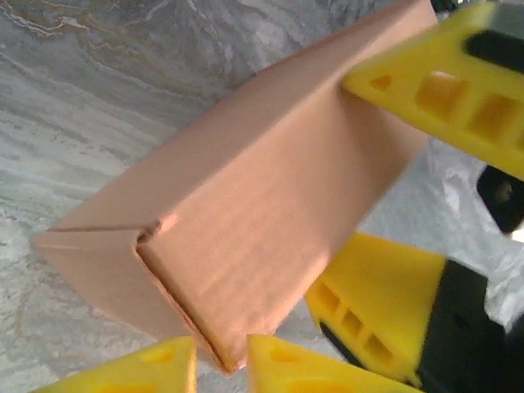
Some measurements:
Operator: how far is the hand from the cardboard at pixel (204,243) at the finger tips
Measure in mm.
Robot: 26 mm
